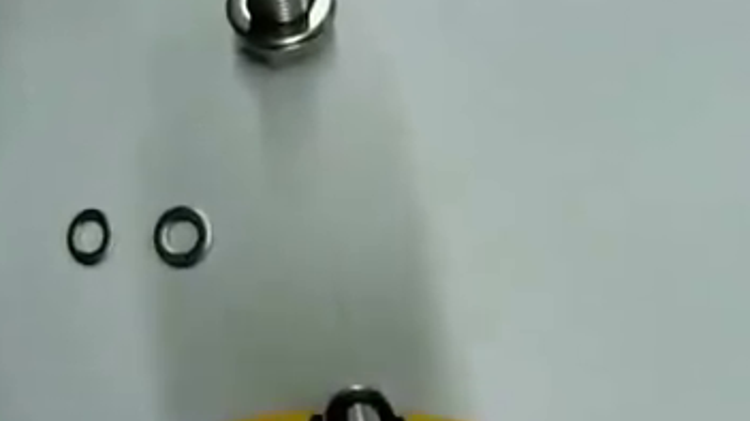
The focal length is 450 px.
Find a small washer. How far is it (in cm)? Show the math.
Pixel: (182, 214)
Endpoints: (182, 206), (182, 268)
Size in pixels = 268 - 206 = 62 px
True size ≈ 1.9 cm
Distance from the camera = focal length * true size / size in pixels = 450 * 1.9 / 62 = 13.8 cm
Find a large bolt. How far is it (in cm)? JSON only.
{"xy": [283, 1], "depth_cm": 12.1}
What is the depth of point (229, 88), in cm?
14.5
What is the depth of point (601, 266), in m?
0.134
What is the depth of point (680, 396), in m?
0.125
